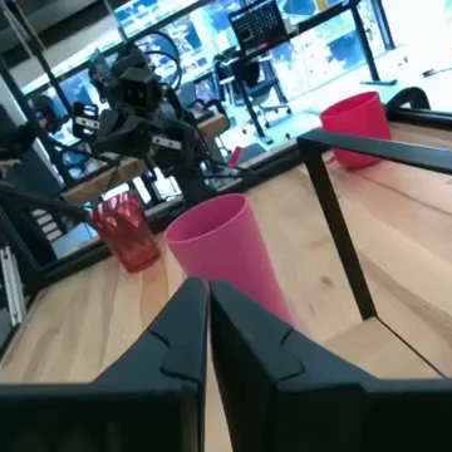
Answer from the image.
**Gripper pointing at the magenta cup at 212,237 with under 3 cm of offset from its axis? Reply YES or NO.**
NO.

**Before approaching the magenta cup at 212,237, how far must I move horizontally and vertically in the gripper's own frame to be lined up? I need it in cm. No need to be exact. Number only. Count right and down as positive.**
(2, 6)

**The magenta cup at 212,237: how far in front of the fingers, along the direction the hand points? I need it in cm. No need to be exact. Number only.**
19

